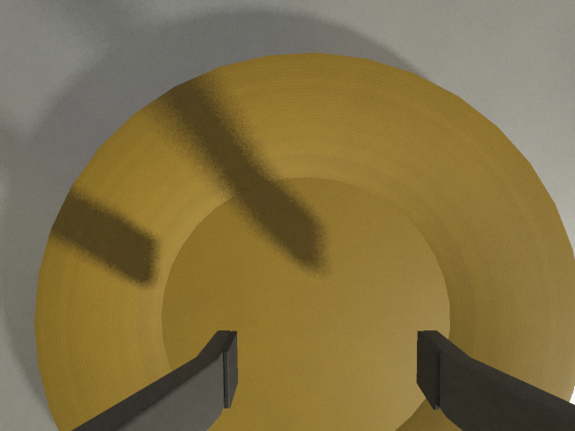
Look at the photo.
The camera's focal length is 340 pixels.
How far into the scene is the plate at pixel (304,250), counting from the camera? Answer in cm. Round it. Leave out the unit. 14
Looking at this photo, what's the depth of the spot at (55,370)? Answer in cm. Round it. Leave out the unit. 13
What's the distance from my viewpoint to the spot at (331,153)? Answer in cm. Round it. Leave out the unit. 14
Give an estimate of the distance between the spot at (55,370) and the plate at pixel (304,250). Answer in cm. Round it. Leave out the unit. 11
